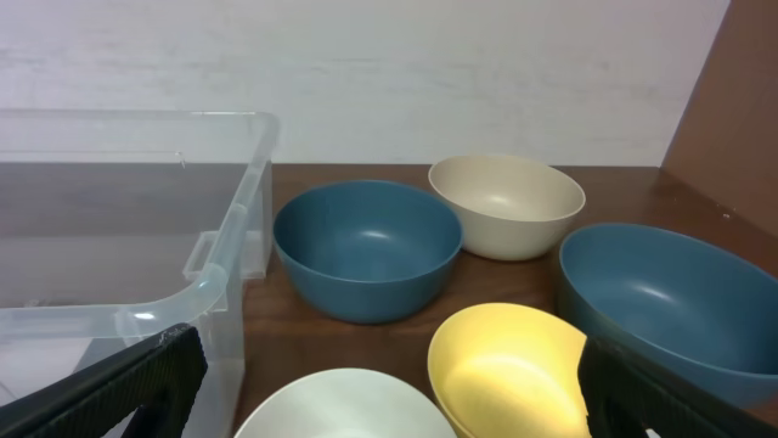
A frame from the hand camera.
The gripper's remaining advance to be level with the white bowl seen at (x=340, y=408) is 0.095 m.
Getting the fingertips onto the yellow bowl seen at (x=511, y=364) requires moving 0.093 m right, 0.150 m down and 0.150 m forward.
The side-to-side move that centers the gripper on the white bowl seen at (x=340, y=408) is 0.027 m left.
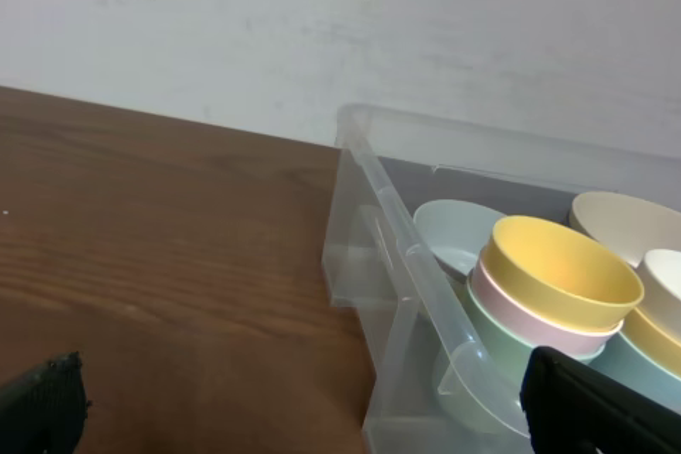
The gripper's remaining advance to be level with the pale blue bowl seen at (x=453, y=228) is 0.278 m.
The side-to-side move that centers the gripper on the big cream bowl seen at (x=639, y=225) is 0.311 m right.
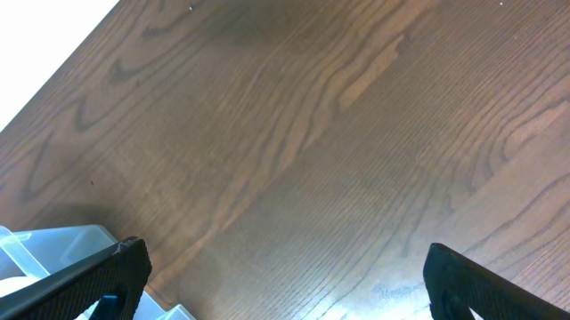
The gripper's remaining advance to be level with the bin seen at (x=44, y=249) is 0.163 m.
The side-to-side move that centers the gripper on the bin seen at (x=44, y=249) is 0.254 m left.
